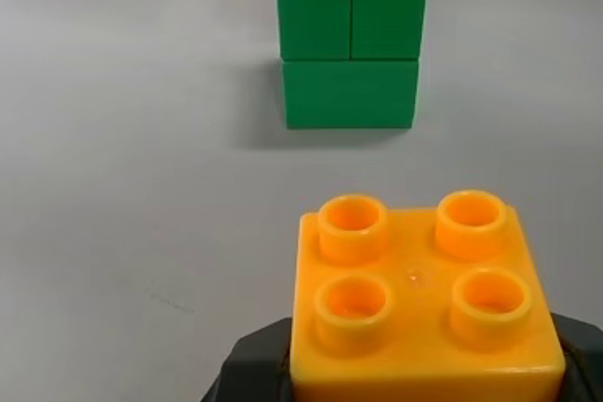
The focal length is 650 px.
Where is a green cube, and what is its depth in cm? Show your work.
Location: (355, 94)
Endpoints: (284, 94), (416, 94)
Span in pixels = 416 - 284 = 132 px
Physical span ≈ 3.1 cm
Depth = focal length * physical span / span in pixels = 650 * 3.1 / 132 = 15.3 cm
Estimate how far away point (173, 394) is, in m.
0.113
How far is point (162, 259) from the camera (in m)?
0.133
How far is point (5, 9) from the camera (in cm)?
18.7
